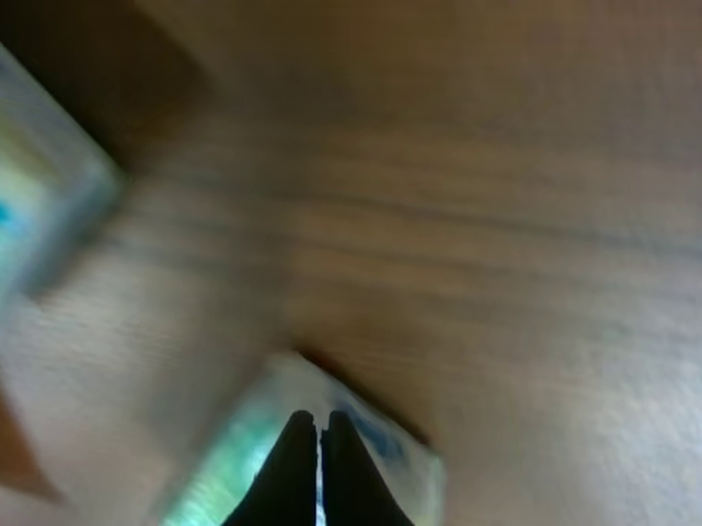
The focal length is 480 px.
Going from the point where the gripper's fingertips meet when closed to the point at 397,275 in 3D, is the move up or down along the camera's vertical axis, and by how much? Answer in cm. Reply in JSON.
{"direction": "up", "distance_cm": 3.2}

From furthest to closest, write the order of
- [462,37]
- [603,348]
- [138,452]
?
[138,452]
[603,348]
[462,37]

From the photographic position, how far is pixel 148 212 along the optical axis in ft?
0.386

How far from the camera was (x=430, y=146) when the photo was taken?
9.9cm

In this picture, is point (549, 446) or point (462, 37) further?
point (549, 446)

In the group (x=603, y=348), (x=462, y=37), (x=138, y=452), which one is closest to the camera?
(x=462, y=37)

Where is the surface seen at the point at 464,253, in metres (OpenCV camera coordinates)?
(0.025, -0.002, 0.107)

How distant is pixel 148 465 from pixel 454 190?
138 millimetres

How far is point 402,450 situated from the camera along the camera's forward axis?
0.123 metres

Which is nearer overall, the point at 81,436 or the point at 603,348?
the point at 603,348

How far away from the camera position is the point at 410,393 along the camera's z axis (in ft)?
0.410

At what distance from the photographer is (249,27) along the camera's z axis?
0.312ft

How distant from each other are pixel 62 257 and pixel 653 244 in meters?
0.145

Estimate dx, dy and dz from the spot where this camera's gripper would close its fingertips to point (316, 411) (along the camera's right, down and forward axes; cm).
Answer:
(-0.2, 0.2, 2.3)

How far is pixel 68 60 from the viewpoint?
10.5 cm

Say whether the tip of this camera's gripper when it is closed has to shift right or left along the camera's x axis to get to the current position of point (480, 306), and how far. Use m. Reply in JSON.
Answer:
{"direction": "right", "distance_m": 0.036}

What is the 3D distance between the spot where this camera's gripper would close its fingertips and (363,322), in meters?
0.033

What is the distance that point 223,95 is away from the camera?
0.102m

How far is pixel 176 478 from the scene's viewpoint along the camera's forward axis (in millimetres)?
159

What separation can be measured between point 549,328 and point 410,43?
68mm

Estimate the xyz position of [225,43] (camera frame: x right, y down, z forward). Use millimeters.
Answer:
(-26, -46, 97)

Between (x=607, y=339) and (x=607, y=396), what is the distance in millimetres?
16

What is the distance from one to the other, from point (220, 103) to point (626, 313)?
9.9 cm

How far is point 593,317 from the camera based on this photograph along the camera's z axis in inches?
4.21

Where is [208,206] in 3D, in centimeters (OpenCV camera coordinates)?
(-3.5, -1.4, 11.4)

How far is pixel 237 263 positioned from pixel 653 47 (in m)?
0.095

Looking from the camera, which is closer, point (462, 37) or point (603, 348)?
point (462, 37)
